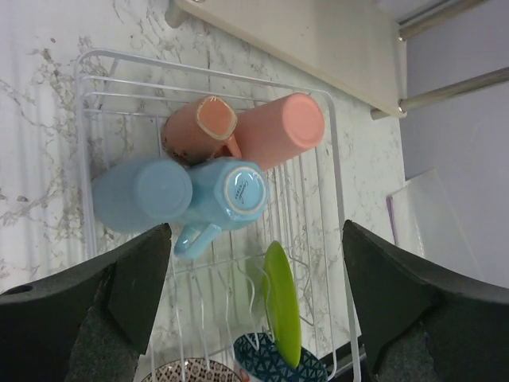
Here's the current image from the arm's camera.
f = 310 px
**Question:** Up or down in the image: which way must the light-blue mug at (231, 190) move to reach the lime-green plate at (281, 304)?
**Answer:** Down

**Question:** Does a 4.4 cm forward stroke of the gripper carry the fingertips past the light-blue mug?
**Answer:** No

**Question:** Seen in this image, does the gripper lie left or right of the lime-green plate at (281, 304)?
**Answer:** Left

**Question:** Gripper needs clearance from the light-blue mug. Right or left?
**Answer:** Right

